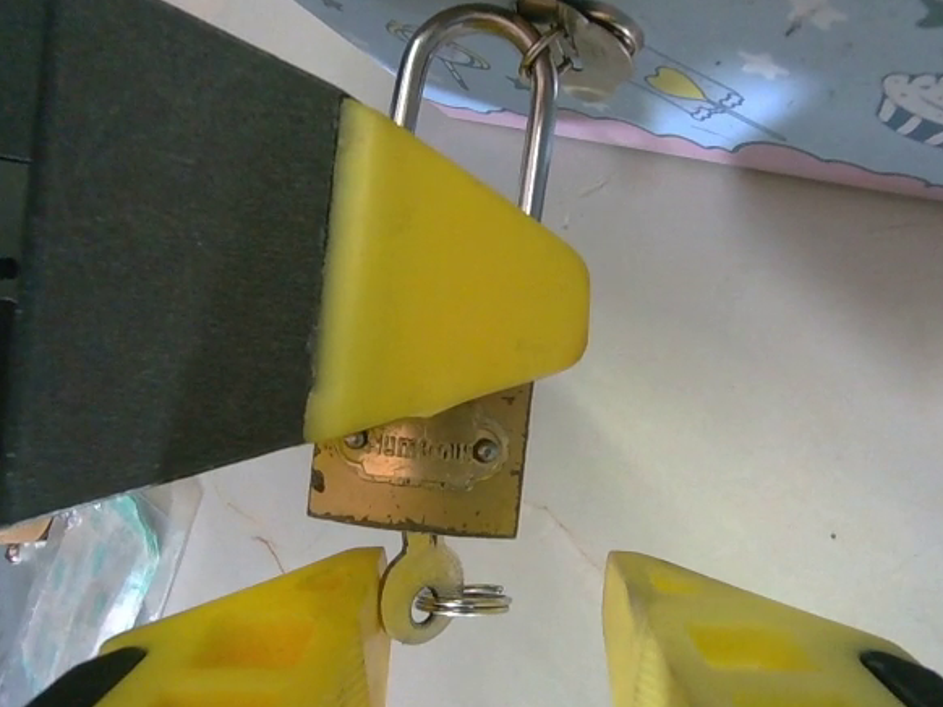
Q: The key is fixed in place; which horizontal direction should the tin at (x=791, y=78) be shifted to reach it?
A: left
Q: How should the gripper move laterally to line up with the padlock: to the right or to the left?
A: left
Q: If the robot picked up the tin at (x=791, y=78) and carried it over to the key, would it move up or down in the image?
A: down
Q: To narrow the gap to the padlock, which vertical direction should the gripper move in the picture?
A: up
